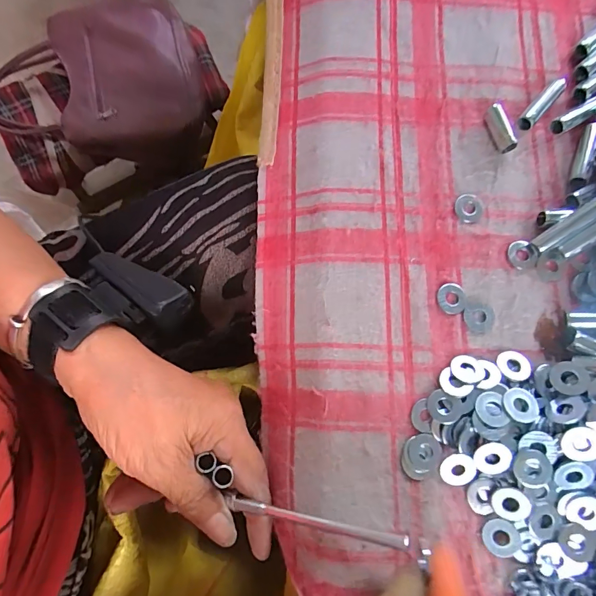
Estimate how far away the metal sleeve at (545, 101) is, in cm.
26.3
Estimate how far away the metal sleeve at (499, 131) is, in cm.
25.7
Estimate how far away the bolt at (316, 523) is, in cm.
20.9
